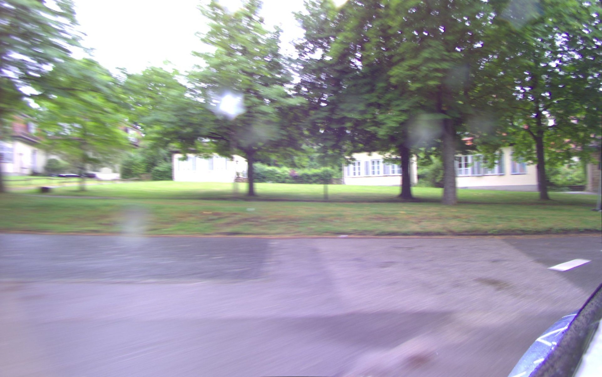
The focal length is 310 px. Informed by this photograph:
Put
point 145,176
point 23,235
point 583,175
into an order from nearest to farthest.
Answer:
point 23,235 < point 583,175 < point 145,176

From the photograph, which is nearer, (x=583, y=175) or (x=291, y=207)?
(x=291, y=207)

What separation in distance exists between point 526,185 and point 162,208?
29.0 m

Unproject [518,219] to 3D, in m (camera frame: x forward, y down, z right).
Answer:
(10.80, 1.15, 7.68)

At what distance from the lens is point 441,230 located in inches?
401

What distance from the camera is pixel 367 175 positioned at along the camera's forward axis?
3380 cm

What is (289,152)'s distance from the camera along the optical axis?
20385mm

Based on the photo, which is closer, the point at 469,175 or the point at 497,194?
the point at 497,194

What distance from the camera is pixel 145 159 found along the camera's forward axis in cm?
3899

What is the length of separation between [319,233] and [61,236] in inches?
293

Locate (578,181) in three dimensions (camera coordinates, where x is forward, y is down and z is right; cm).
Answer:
(2798, -28, 2528)

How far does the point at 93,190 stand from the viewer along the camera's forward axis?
17.3m

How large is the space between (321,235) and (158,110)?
7887mm

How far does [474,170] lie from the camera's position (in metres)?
28.9

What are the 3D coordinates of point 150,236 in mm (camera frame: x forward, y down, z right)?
(9225, 1467, -4343)

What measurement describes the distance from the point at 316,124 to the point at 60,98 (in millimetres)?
13593

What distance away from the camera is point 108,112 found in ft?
56.3

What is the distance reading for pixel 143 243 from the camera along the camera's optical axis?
7895mm

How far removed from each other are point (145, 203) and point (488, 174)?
28677 millimetres

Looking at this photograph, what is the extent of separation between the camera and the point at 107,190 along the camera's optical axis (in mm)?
17610

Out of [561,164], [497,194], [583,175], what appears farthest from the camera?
[583,175]

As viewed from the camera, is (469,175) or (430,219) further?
(469,175)

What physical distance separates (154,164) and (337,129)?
105 feet
